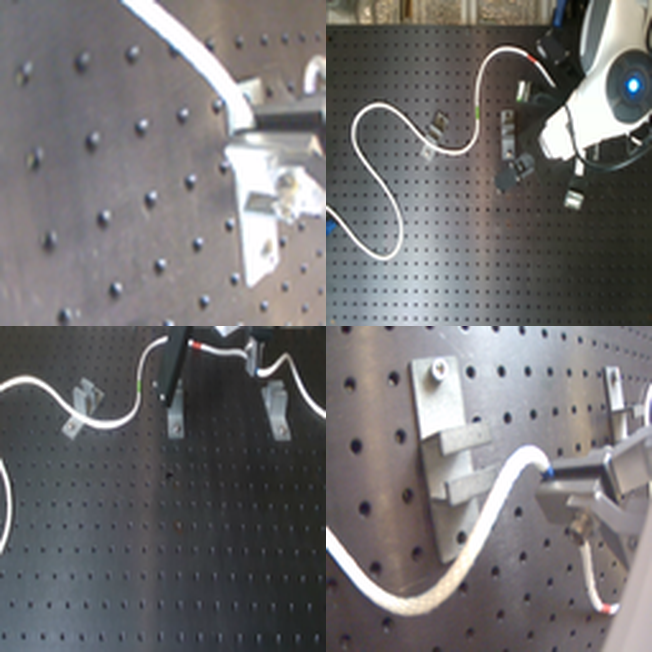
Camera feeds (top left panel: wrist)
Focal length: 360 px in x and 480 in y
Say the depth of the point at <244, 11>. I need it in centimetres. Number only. 20.6
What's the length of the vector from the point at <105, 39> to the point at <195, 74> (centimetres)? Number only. 5.2
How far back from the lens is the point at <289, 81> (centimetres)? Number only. 23.6
